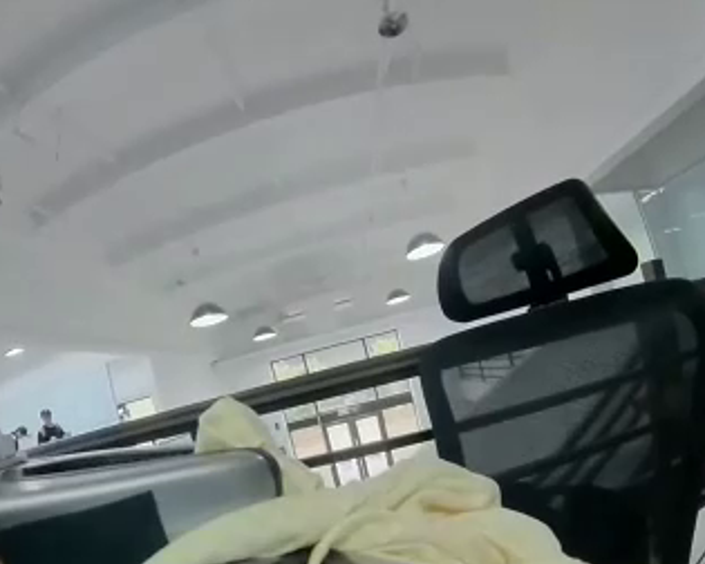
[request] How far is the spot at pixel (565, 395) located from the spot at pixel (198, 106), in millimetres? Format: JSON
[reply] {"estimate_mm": 3590}
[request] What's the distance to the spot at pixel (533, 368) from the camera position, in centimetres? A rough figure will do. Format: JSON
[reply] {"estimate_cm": 53}
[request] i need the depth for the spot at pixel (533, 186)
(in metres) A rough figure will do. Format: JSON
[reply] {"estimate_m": 3.99}
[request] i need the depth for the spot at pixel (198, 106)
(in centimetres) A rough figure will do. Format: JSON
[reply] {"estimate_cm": 300}
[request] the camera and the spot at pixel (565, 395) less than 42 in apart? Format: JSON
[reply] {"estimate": true}
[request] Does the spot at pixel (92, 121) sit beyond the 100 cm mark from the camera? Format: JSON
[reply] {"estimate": true}
